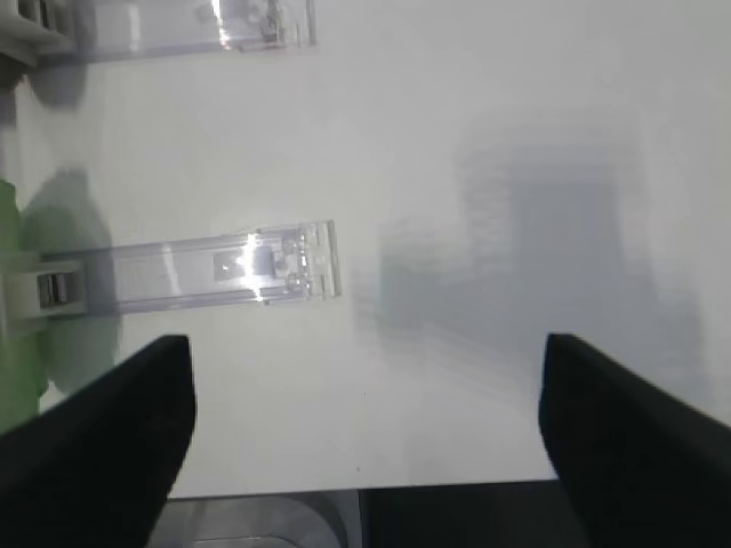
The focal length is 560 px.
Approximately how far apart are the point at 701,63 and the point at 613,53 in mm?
42

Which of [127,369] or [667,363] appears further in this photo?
[667,363]

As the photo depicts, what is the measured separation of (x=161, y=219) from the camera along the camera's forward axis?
0.926 ft

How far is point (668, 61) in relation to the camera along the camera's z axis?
0.882ft

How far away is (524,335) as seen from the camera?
0.28m

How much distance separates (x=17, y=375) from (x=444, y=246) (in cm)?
20.2

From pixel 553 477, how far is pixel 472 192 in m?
0.15

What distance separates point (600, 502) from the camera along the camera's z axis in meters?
0.10

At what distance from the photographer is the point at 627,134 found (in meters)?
0.27

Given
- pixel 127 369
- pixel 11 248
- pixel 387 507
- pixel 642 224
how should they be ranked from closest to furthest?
pixel 127 369
pixel 11 248
pixel 642 224
pixel 387 507

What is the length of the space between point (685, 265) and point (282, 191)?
20.1cm

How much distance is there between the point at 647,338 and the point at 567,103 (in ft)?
0.40

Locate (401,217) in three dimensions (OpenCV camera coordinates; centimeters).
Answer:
(1.6, -1.9, 27.7)

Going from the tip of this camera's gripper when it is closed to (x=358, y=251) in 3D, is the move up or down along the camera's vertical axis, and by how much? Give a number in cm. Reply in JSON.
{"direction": "up", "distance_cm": 2.8}

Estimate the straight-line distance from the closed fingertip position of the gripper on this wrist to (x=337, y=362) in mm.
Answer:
163

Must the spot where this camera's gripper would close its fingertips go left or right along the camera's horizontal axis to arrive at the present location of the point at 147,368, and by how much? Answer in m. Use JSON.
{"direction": "left", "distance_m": 0.039}

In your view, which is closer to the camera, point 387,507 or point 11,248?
point 11,248

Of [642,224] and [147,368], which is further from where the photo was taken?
[642,224]

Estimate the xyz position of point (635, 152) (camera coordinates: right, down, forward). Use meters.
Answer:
(0.129, -0.050, 0.271)

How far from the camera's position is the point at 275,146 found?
27.9 cm

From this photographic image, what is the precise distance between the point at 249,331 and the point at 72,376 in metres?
0.09

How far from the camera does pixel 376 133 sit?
27.6cm

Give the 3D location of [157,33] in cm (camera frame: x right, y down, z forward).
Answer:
(-10.5, -11.0, 27.8)

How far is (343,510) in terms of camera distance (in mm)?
296

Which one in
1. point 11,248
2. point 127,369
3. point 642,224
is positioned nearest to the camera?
point 127,369

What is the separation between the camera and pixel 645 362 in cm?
27.6

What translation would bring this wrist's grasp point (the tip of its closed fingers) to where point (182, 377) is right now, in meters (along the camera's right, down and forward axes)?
(-0.038, -0.001, -0.008)
